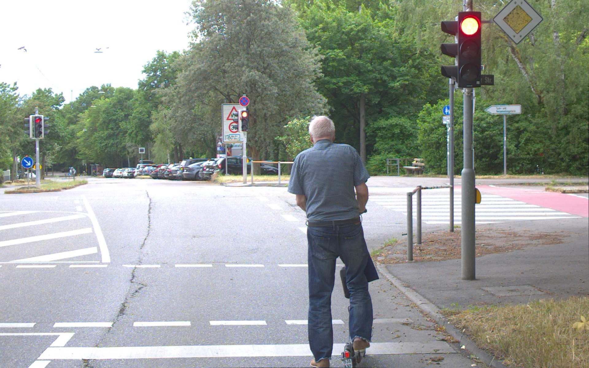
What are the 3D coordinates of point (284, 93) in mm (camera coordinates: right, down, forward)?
(-368, -4135, 50568)

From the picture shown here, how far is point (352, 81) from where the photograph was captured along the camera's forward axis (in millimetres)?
60525

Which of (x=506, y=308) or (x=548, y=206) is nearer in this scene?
(x=506, y=308)

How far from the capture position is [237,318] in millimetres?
10062

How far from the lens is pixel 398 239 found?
1829 centimetres

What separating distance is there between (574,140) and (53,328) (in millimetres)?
36176

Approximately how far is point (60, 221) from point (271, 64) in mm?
30466

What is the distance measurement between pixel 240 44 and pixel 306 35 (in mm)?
4125

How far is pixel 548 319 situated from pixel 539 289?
11.2ft

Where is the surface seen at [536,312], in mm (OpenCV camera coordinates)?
(2045, 1096, 8806)

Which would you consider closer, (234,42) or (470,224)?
(470,224)

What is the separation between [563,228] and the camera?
20358mm

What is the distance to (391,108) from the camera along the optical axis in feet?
202

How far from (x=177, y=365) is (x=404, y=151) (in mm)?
52705

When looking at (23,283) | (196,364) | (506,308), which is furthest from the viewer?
(23,283)

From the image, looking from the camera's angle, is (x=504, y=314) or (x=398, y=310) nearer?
(x=504, y=314)

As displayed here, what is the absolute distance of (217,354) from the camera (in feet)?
27.0

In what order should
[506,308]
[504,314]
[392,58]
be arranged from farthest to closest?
[392,58] > [506,308] > [504,314]

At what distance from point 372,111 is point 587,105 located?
21.6 m

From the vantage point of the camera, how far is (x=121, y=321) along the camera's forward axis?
9.73m

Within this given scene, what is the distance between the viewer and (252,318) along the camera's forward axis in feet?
33.0

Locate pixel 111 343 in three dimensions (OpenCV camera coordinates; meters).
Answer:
(-1.49, 1.34, 8.68)

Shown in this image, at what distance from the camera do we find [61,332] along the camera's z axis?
9170 millimetres
